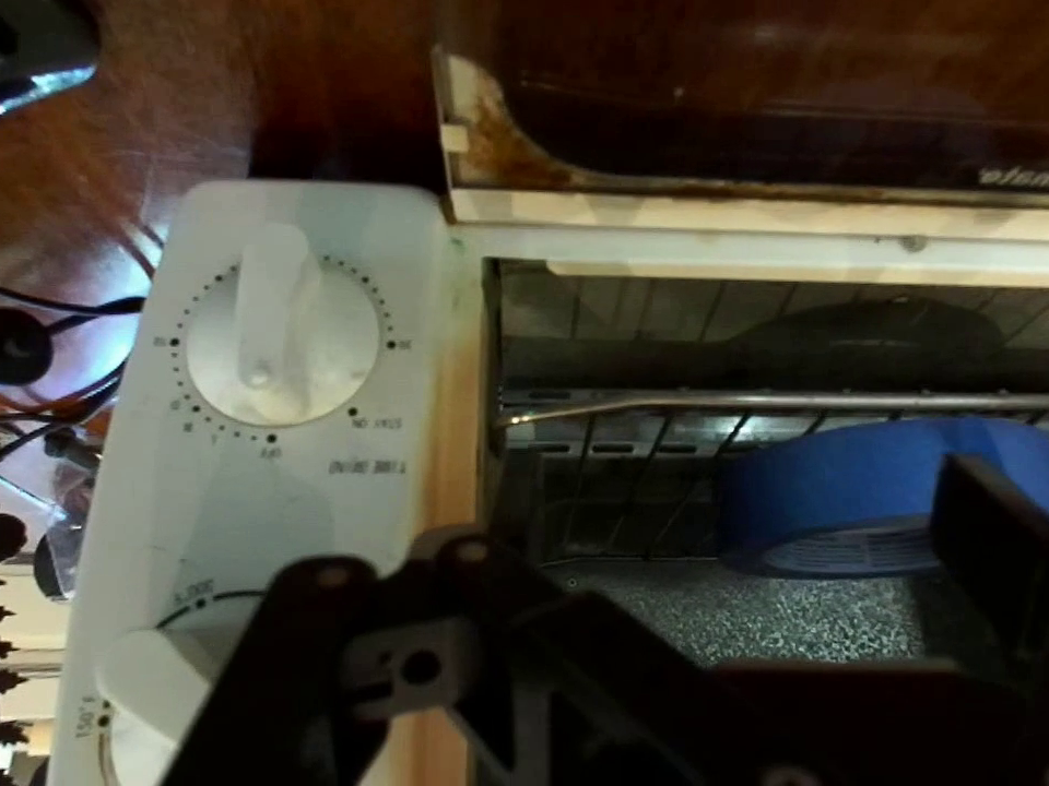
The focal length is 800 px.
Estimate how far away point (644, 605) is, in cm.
39.7
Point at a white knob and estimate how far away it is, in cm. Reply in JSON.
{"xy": [281, 331], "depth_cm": 15.6}
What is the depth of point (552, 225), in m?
0.20
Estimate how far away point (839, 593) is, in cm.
40.6
